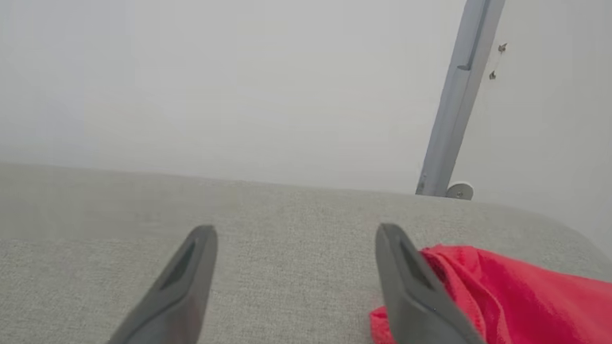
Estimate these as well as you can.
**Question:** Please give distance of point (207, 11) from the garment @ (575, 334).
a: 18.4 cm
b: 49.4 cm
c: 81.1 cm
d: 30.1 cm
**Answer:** b

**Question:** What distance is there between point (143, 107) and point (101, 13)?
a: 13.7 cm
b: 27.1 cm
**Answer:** a

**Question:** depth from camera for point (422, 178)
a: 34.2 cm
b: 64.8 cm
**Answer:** b

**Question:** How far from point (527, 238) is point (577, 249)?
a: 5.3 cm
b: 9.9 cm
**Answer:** a

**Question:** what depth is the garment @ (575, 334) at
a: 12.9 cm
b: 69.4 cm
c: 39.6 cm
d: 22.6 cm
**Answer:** d

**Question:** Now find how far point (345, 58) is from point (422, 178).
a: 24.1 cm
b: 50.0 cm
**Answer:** a

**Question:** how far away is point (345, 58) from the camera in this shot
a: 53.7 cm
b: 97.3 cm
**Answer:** a

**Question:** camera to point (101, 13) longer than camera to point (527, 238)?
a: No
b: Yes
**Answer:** b

